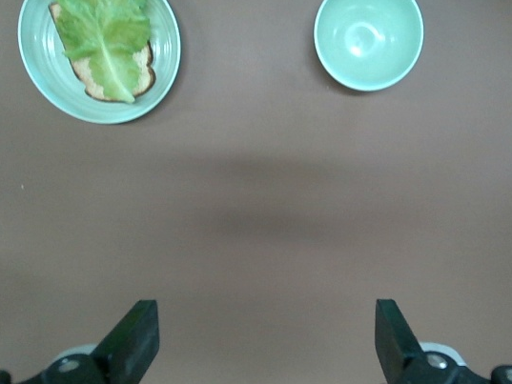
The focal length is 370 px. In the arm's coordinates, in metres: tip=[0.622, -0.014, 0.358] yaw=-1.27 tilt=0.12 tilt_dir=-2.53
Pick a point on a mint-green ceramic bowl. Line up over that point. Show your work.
Mint-green ceramic bowl: pixel (369, 23)
Where the gripper would land: (274, 160)
Error right in the image ≈ 0.128 m
Error up in the image ≈ 0.181 m
Image right, in the arm's axes = (cos(yaw), sin(yaw)) = (cos(-1.27), sin(-1.27)) = (0.296, -0.955)
Image up, in the arm's axes = (-sin(yaw), cos(yaw)) = (0.955, 0.296)
Move = error right · image right + error up · image up = 0.128 · (0.296, -0.955) + 0.181 · (0.955, 0.296) = (0.211, -0.069) m
Target = tip + move = (0.622, -0.014) + (0.211, -0.069) = (0.833, -0.083) m
Length of the move = √(0.211² + (-0.069)²) = 0.222 m
Lined up to begin with (within 0.02 m)? 0.222 ≥ 0.02, so no
